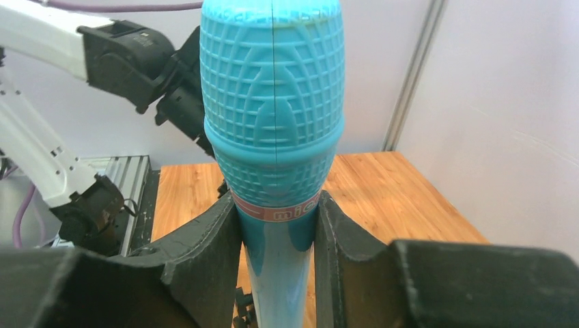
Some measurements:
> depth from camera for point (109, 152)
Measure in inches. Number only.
29.6
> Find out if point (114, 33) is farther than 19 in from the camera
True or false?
false
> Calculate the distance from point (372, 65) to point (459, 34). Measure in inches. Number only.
8.3
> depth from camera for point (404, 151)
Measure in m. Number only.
0.907
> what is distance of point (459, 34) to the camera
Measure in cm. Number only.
68.0
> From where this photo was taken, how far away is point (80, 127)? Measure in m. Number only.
0.695
